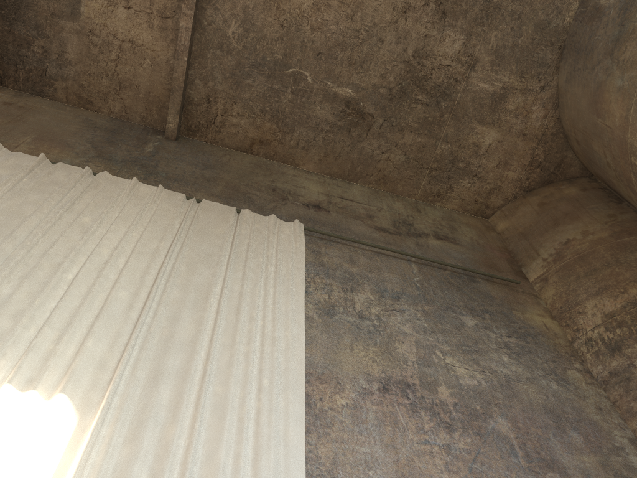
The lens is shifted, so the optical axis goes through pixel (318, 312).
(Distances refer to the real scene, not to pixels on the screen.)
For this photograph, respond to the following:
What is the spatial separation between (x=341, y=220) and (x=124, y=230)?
3.73 meters

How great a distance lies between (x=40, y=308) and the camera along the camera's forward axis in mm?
4921

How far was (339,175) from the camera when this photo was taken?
10.6 m

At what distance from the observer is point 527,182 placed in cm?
1076

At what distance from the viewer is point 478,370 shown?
21.1ft

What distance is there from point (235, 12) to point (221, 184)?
2899 mm

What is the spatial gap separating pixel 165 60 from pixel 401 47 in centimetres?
406

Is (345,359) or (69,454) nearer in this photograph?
(69,454)

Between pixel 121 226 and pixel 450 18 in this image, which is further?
pixel 450 18

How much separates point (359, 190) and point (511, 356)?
4.86 m

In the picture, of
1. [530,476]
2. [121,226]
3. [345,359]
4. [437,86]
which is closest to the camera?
[530,476]

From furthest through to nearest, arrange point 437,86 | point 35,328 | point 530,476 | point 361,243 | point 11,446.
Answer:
point 437,86, point 361,243, point 530,476, point 35,328, point 11,446

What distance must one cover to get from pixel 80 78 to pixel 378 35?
519cm

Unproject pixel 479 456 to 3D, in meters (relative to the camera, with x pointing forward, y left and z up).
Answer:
(5.20, -1.53, -1.37)

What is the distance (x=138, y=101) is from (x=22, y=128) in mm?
2136

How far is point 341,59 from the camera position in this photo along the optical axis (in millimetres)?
9442

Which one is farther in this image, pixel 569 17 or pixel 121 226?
pixel 569 17

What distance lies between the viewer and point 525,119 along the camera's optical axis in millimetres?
10085

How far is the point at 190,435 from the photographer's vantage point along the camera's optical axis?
4.20 m

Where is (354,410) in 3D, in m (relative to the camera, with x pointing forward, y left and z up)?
(5.23, -0.34, -0.93)

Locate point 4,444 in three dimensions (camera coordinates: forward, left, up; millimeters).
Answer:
(3684, 2115, -887)

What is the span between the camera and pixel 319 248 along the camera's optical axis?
7884 millimetres

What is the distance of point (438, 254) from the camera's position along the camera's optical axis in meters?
8.96
